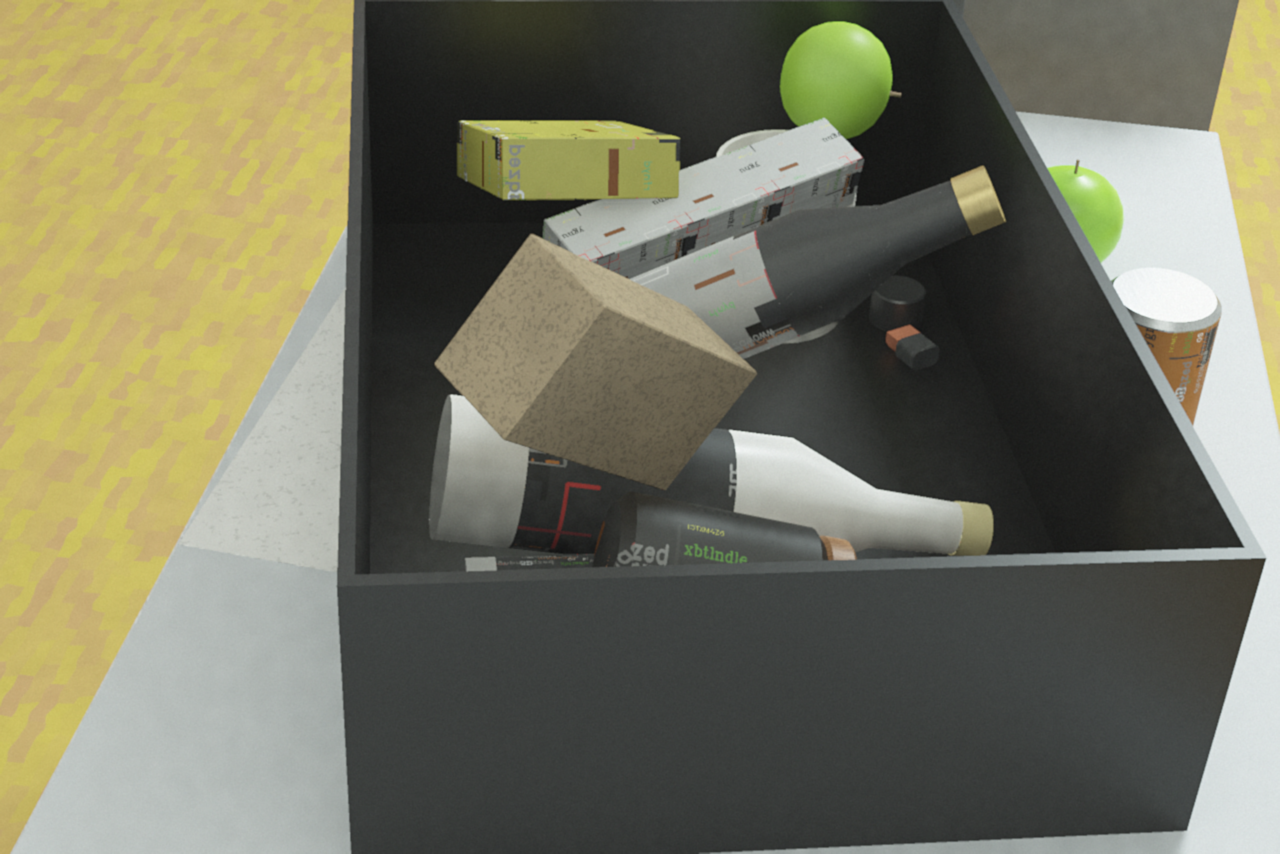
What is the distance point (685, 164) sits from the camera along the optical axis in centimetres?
140.3

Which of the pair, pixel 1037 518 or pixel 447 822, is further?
pixel 1037 518

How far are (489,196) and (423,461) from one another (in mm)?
286

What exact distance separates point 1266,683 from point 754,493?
0.290 m

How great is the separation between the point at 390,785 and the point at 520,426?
0.172 meters

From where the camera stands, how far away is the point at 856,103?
4.210ft

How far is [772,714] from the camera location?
0.897 metres

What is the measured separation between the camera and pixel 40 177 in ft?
10.021

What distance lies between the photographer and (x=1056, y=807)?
37.46 inches

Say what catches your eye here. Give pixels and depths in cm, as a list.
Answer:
- cylinder [897,304]: 130.5 cm
- box [593,367]: 88.9 cm

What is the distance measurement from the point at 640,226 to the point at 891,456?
20.8cm

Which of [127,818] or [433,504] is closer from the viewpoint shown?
[127,818]

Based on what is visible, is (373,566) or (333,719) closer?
(333,719)

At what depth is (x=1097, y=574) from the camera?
86.8 cm

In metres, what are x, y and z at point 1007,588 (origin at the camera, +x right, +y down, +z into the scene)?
(0.159, 0.070, 0.867)

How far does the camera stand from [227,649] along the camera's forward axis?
1.045 meters

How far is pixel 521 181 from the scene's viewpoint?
1147 mm

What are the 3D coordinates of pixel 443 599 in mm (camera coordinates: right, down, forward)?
(-82, 72, 838)
